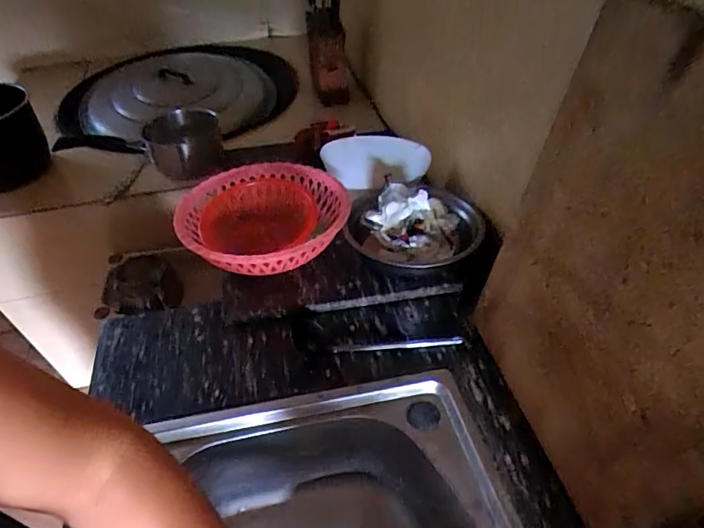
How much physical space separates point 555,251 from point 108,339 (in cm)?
58.0

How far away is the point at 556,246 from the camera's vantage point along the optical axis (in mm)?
496

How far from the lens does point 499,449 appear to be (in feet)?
1.787

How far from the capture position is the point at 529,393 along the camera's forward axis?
20.31 inches

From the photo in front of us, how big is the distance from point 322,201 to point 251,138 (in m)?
0.520

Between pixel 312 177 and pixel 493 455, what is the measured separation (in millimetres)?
469

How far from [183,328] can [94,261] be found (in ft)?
1.581

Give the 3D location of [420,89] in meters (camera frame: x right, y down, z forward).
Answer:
(0.152, -0.394, 1.082)

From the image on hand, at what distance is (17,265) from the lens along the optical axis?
1.033m

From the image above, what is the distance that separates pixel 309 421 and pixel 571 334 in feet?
1.003

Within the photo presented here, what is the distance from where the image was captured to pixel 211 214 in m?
0.764

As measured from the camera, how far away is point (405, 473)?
0.650 m

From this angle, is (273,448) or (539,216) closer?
(539,216)

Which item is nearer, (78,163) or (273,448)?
(273,448)

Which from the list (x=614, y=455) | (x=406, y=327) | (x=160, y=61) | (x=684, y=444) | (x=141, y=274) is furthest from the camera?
(x=160, y=61)

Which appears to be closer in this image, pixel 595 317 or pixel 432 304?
pixel 595 317

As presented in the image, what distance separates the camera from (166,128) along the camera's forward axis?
1.047 metres

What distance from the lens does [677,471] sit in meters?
0.372

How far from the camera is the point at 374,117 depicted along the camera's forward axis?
119.3 cm

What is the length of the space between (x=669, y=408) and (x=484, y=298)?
25.8 centimetres

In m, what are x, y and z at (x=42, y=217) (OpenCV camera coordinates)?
(-0.681, -0.103, 0.991)

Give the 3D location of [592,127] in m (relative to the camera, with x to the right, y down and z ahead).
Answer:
(0.201, -0.115, 0.414)

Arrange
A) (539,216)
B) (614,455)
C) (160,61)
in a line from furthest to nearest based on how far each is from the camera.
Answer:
1. (160,61)
2. (539,216)
3. (614,455)
